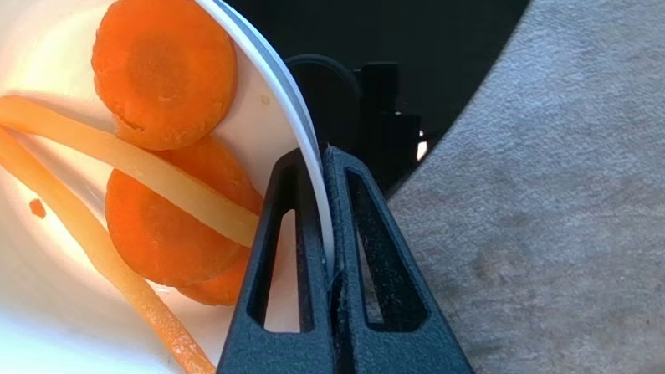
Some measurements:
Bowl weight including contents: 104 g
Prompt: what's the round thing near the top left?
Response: An orange slice, looks like carrot

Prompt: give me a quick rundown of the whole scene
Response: A black gripper is at the rim of a white bowl on the left, which has round orange slices that look like carrot and a couple of long pale orange strips in it. Behind the rim there's a black round-edged shape, partly in shadow. The right side is a plain greyish surface.

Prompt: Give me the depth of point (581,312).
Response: About 79.8 cm

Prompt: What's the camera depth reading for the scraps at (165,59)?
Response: About 12.5 cm

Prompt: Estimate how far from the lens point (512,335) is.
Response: About 81.1 cm

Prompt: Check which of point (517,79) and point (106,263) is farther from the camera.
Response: Point (517,79)

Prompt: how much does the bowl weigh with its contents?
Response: 104 g

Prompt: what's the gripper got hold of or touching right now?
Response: The rim of the white bowl

